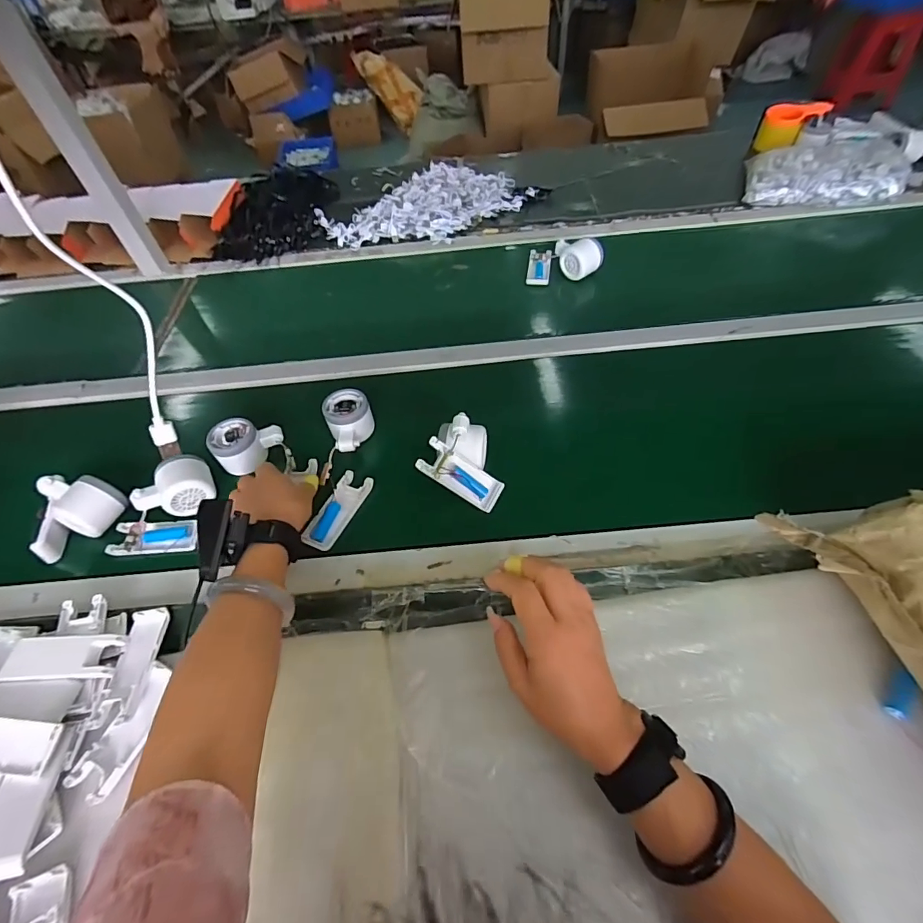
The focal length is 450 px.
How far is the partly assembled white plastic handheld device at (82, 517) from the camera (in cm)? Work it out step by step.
Endpoints: (30, 549), (127, 499)
True span ≈ 12.8 cm
Apparent span = √((127 - 30)² + (549 - 499)²) = 109 px
Depth = focal length × true span / apparent span = 450 × 12.8 / 109 = 52.8 cm
